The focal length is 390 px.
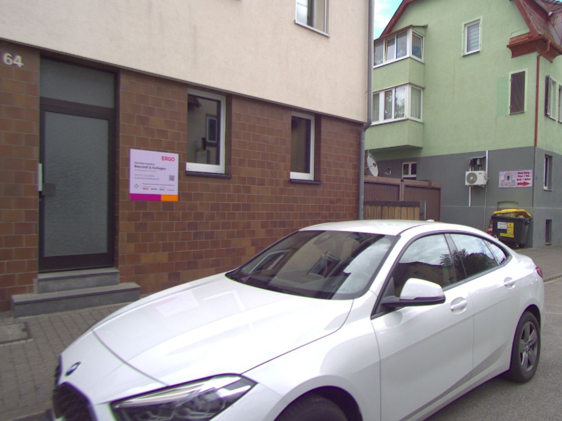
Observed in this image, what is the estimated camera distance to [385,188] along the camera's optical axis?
14006mm

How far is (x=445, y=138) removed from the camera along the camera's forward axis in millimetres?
17920

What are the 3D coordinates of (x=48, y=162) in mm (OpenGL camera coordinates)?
(-3006, 599, -5316)

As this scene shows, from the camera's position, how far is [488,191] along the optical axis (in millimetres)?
16290

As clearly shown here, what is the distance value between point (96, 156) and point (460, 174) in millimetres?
15886

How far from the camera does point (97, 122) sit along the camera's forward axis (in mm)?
5649

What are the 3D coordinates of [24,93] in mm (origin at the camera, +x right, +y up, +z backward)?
(-3088, 1365, -4964)

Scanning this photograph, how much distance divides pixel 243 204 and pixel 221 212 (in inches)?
17.5

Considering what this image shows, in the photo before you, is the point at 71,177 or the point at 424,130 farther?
the point at 424,130

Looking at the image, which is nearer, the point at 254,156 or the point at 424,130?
the point at 254,156

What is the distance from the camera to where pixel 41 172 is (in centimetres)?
529

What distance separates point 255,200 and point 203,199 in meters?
1.01

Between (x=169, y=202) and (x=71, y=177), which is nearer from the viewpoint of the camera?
(x=71, y=177)

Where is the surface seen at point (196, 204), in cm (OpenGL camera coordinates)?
(-133, 10, -630)

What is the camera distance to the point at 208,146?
7.25 m

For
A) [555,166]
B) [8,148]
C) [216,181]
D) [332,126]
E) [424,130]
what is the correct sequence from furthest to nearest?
[424,130]
[555,166]
[332,126]
[216,181]
[8,148]

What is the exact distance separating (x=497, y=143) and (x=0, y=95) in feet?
55.1

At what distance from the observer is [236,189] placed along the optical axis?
22.1ft

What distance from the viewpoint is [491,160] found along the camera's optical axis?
1617 cm

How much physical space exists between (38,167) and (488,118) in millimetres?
16729

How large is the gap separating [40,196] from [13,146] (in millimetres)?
686

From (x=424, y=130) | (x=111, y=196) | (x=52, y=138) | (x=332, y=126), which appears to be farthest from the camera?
(x=424, y=130)

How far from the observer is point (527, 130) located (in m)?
15.1
